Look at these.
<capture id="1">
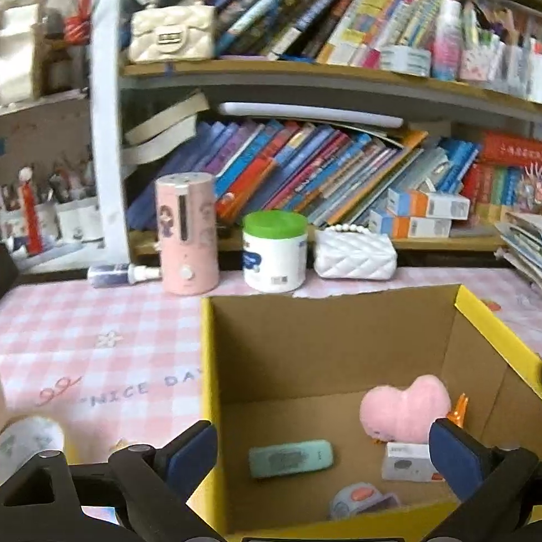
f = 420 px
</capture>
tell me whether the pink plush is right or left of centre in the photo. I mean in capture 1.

Right.

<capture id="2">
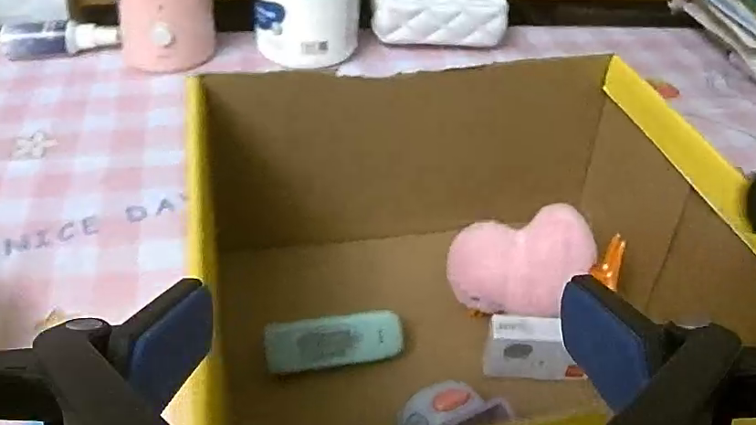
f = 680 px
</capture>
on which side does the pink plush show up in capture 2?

Right.

